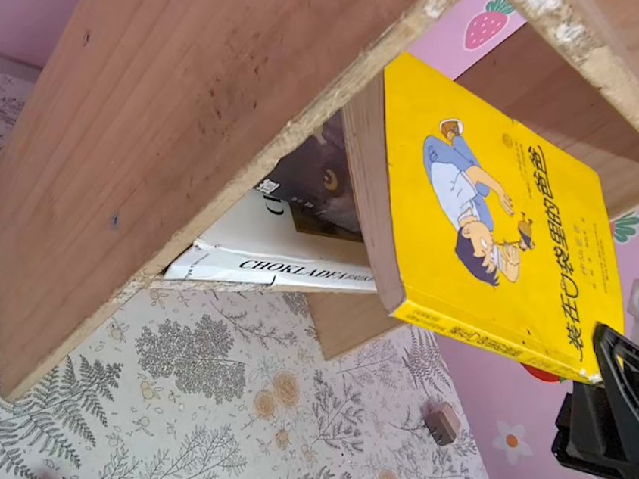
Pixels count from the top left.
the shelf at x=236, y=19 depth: 21.3 cm
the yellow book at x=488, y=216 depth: 29.5 cm
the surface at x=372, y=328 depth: 62.5 cm
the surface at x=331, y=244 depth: 33.6 cm
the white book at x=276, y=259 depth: 29.7 cm
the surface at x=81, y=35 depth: 32.4 cm
